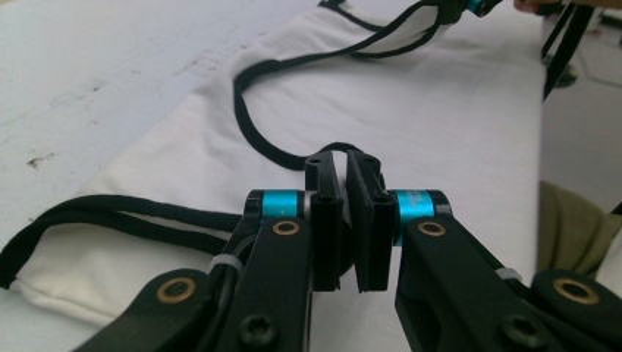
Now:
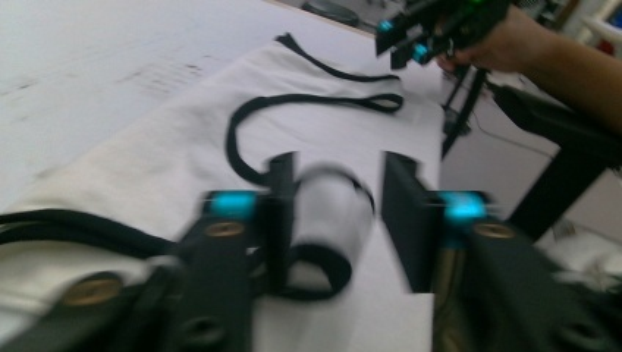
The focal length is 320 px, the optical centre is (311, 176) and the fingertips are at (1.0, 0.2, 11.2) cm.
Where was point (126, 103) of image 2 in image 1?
[184, 96]
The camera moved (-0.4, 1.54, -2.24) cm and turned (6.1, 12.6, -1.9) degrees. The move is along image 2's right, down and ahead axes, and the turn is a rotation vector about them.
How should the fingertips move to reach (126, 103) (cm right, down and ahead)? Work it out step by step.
Match in image 1: (184, 96)
Lens distortion: small
With the camera's turn undone = (184, 96) rotated by (-6.1, -12.6, 1.9) degrees = (100, 118)
Shift in x = 100 - 126 = -26 px
Pixels from centre = 100 - 311 = -211 px
Depth = (focal length · move right - pixels from centre · move ahead) / shift = (320 · (-0.4) - (-211) · (-2.24)) / (-26) = (-128 - 472.64) / (-26) = -600.64 / (-26) = 23.1 cm
Right of the camera = (x - centre x) · depth / focal length = (126 - 311) · 23.1 / 320 = -13.4 cm
Down from the camera = (y - centre y) · depth / focal length = (103 - 176) · 23.1 / 320 = -5.3 cm
From the fingertips = (right, down, depth) - fingertips = (-13.4, -5.3, 23.1) - (1.0, 0.2, 11.2) = (-14.4, -5.5, 11.9) cm
Between the fingers? no
